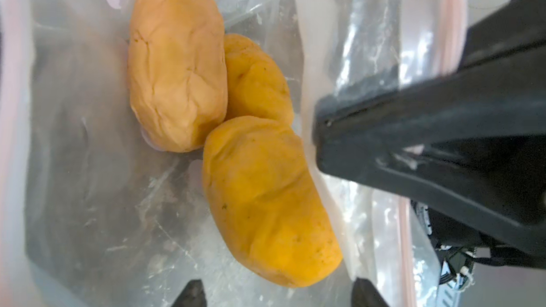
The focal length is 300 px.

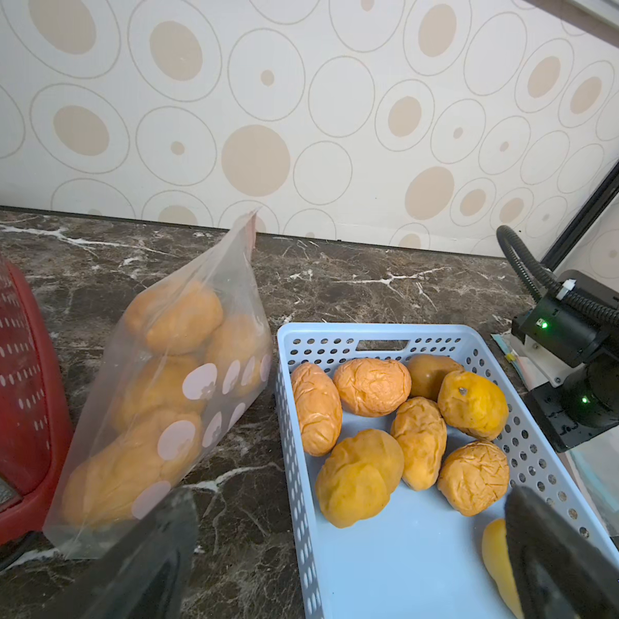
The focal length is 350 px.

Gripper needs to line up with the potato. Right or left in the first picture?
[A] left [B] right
A
